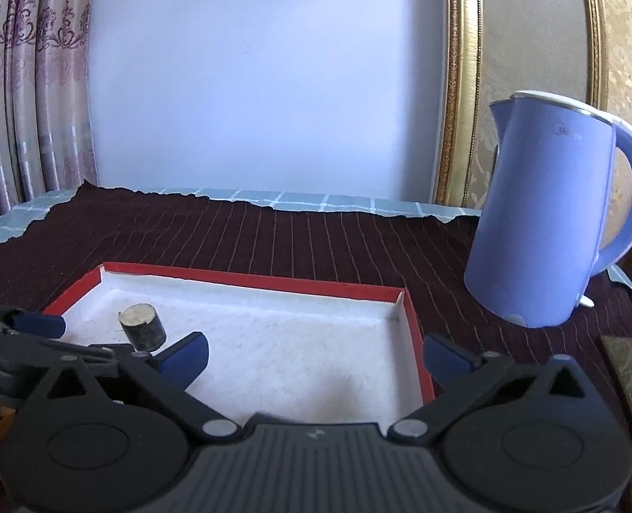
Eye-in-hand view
A string stretched from the point at (571, 298) to the point at (177, 178) would measure 1044 mm.
Of the point at (495, 35) and the point at (571, 298), the one in front from the camera's view is the point at (571, 298).
The point at (359, 331) lies at roughly 273 mm from the camera.
The direct distance between the point at (464, 17) and the point at (405, 209) works out to 439 mm.
Going straight from the point at (495, 35) to the point at (359, 331) covers 671 mm.
